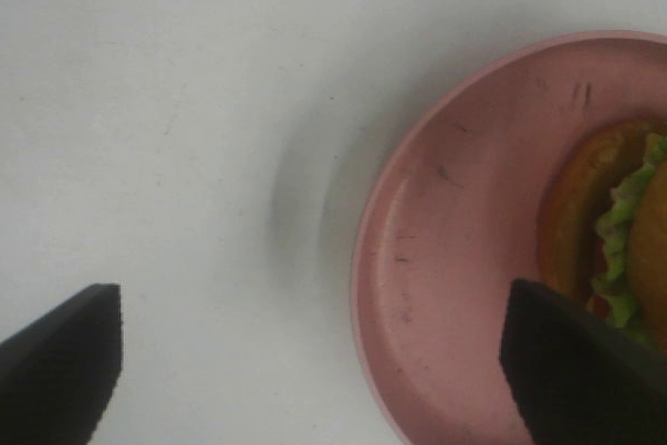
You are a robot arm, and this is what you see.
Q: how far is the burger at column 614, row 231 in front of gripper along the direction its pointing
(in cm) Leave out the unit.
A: 8.8
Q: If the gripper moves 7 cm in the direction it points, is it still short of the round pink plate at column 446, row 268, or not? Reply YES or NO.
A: YES.
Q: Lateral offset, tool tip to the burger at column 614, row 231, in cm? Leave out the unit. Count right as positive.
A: 11.7
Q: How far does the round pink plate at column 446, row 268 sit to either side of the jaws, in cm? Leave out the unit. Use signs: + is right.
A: 5.9
